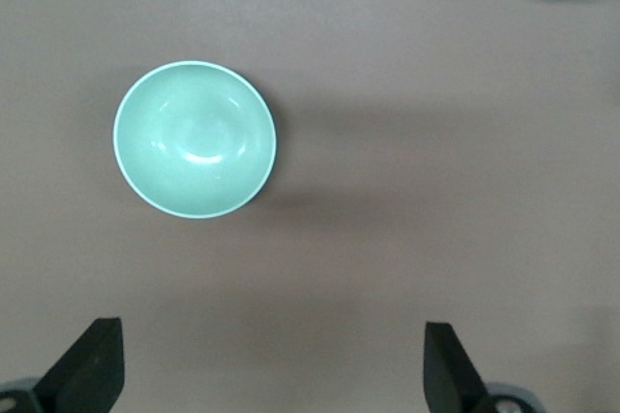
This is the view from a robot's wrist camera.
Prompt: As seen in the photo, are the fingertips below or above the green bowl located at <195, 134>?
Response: Below

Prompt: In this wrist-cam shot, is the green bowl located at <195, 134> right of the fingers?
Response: No

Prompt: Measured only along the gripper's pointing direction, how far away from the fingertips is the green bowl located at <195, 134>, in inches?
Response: 12.4 inches

